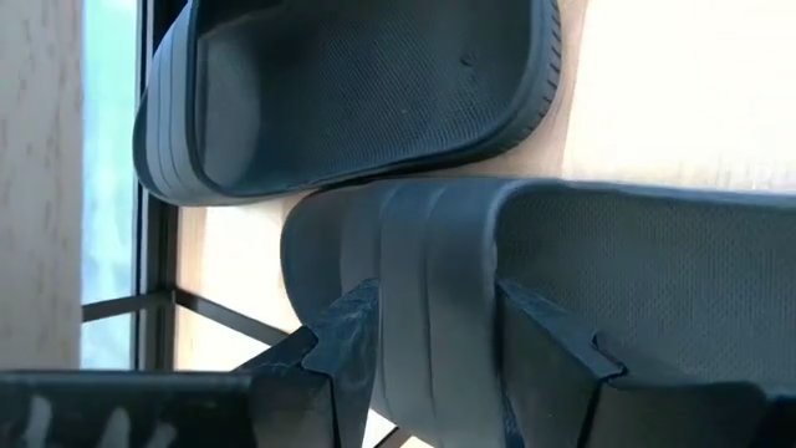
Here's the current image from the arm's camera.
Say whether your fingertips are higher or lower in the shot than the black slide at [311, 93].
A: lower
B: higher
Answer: A
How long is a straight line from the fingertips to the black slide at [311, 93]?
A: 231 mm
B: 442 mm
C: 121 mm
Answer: C
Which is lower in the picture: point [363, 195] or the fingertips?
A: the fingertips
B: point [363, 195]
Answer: A
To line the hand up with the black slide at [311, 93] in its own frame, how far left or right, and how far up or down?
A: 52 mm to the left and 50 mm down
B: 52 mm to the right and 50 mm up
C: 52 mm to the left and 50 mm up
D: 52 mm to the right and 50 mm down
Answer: C
